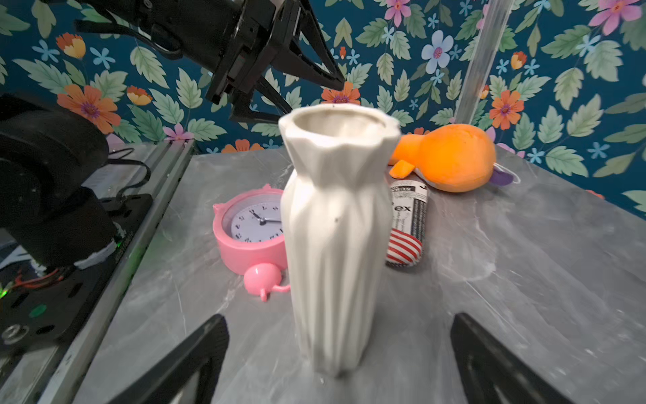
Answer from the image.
With the camera's rightward direction counted as positive, is the sideways correction the gripper needs to line up with the orange plush animal negative or positive?
=> positive
If the image were flipped horizontally, which would be further left, the vase or the orange plush animal?
=> the orange plush animal
A helper must lay a rope straight from the camera to one object. Which requires the shortest rope, the vase or the orange plush animal?
=> the vase
Which of the vase or the orange plush animal could the wrist camera touch with a longer straight move?
=> the orange plush animal
If a waterline drawn on the image rose steadily from its bottom edge, which of the orange plush animal or the vase would it reach last?
=> the orange plush animal
